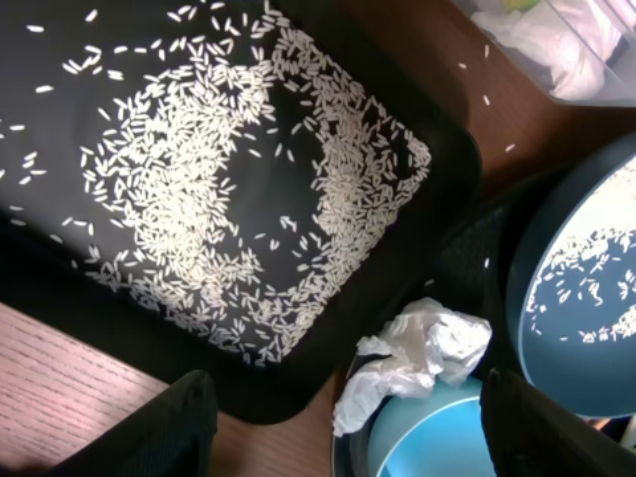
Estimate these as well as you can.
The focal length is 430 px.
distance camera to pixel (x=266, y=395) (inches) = 9.6
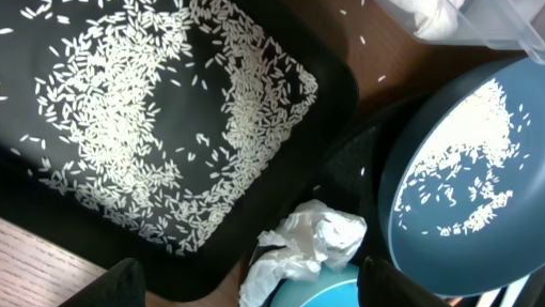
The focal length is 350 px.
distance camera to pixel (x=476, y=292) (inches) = 11.6
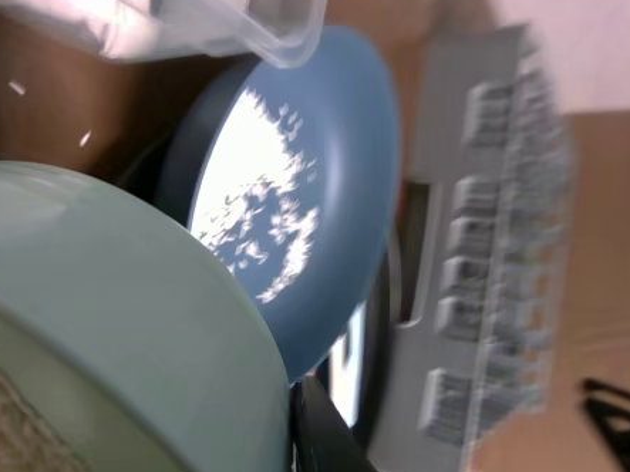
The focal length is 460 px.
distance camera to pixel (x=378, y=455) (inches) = 18.3
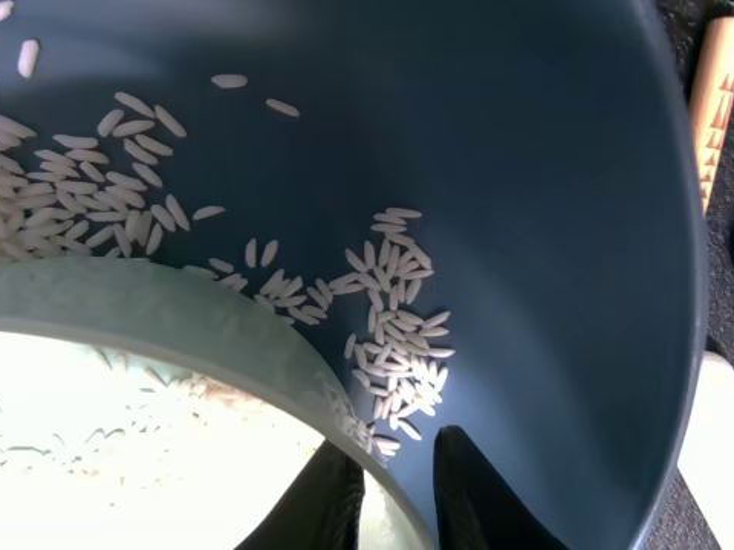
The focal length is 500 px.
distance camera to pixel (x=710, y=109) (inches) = 3.7
